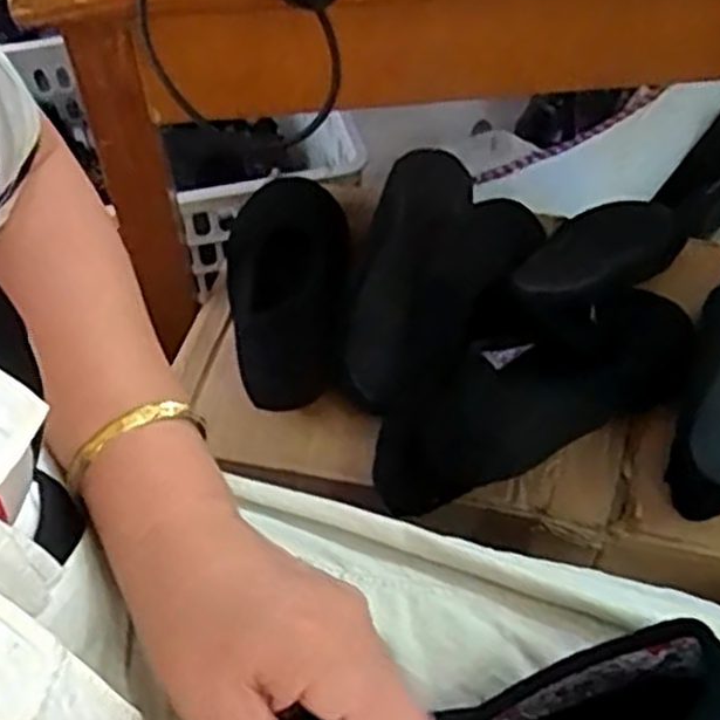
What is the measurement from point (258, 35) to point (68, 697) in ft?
1.380

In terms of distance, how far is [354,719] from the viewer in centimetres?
28.0

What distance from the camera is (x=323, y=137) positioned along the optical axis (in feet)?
3.164

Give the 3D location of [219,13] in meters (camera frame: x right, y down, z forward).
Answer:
(-0.087, -0.212, 0.529)

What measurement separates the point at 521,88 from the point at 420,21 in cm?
10.2

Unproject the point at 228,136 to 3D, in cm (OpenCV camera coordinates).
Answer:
(-15.0, -25.5, 98.4)

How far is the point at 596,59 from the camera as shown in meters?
0.594

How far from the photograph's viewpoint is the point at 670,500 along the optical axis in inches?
23.85

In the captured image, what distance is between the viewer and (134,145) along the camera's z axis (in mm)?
623

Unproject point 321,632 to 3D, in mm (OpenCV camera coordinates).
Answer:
(-13, 90, 283)

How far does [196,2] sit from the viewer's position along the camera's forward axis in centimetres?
53.3

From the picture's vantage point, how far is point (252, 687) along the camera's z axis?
0.938ft

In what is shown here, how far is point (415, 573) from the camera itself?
1.360 ft

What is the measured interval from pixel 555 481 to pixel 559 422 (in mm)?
85

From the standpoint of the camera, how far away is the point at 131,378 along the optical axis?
34.3 centimetres
